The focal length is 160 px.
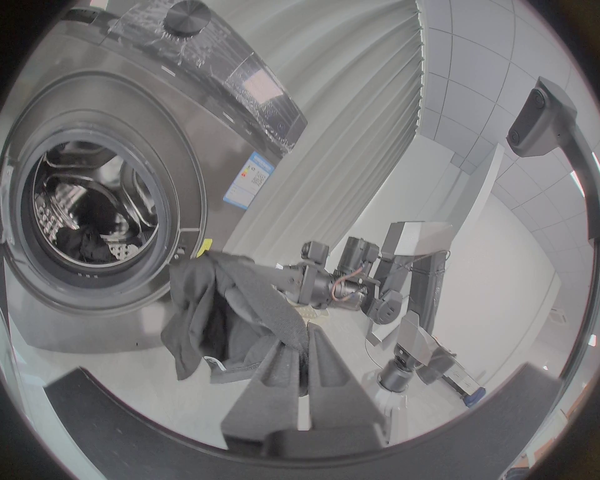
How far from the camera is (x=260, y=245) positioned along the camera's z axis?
1.181 metres

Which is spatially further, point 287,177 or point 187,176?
point 287,177

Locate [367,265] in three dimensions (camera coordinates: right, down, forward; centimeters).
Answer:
(10.9, 4.3, 25.1)

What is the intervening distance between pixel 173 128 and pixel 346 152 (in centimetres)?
124.0

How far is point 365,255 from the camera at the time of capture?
0.809 ft

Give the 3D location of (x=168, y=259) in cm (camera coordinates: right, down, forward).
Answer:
(-27.6, 4.2, 28.2)

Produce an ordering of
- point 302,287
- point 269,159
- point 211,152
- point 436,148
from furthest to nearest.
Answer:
point 436,148
point 269,159
point 211,152
point 302,287

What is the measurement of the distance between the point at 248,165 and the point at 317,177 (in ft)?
3.076

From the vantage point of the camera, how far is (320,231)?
5.799 feet

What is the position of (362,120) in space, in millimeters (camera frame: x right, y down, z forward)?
(478, -903, 1006)

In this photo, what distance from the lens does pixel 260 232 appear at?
110.6 centimetres

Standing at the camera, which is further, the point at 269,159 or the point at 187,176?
the point at 269,159

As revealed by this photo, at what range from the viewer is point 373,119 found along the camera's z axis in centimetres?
107.5

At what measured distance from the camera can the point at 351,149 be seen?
45.97 inches

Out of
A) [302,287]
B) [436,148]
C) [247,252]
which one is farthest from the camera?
[436,148]

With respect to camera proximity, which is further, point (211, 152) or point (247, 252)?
point (247, 252)

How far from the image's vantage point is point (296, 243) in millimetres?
1572

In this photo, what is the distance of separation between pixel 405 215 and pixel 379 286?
2.411 meters

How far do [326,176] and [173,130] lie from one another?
1150 millimetres

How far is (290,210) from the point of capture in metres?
1.175

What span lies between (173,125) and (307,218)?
4.189ft

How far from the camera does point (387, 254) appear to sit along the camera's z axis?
269 mm

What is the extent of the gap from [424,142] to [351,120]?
7.082 ft
